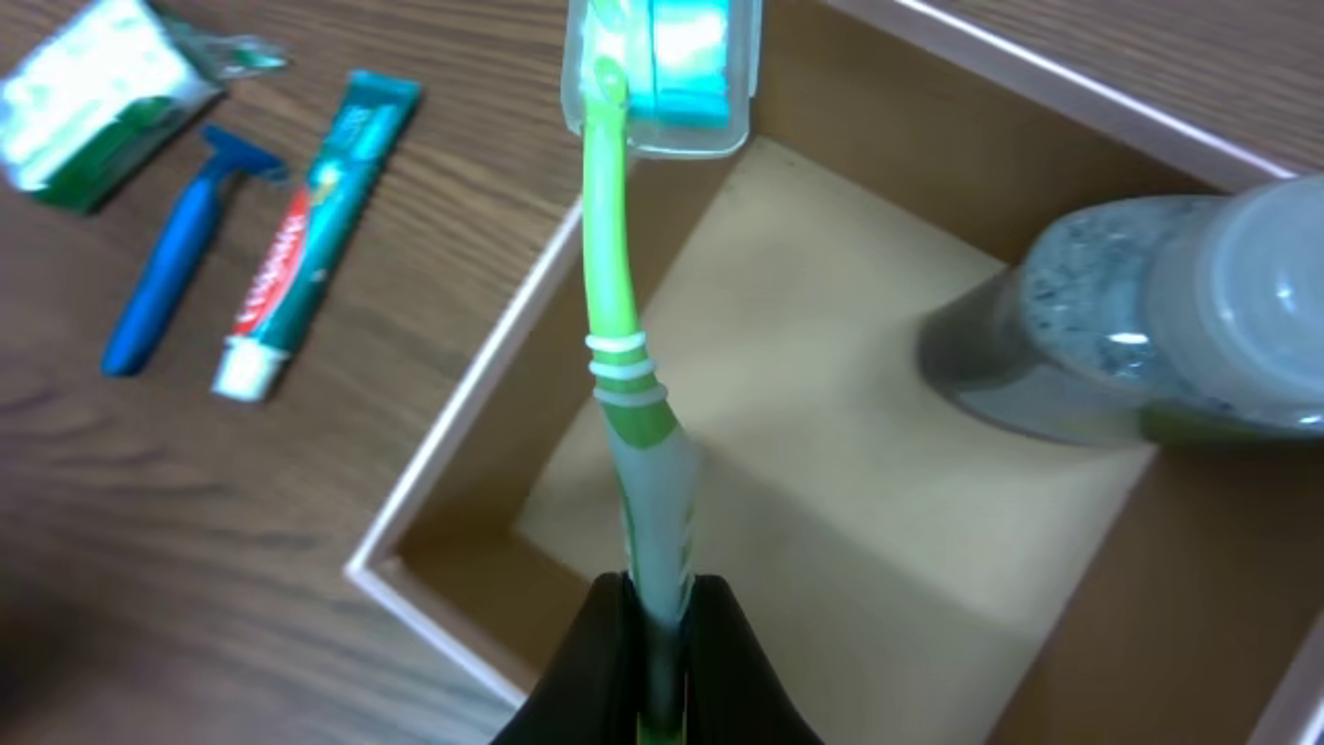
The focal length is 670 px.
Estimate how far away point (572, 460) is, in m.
0.26
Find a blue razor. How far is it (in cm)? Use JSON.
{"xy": [187, 236], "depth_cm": 27.7}
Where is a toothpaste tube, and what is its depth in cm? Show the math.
Location: (286, 290)
Opposite edges: (235, 399), (388, 77)
Size in the image = √((388 − 235)² + (399 − 77)²) = 357 px
Actual size ≈ 14.6 cm
Distance from the camera = focal length × actual size ÷ size in the image = 670 × 14.6 ÷ 357 = 27.4 cm
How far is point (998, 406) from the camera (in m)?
0.21
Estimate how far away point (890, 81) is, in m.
0.18
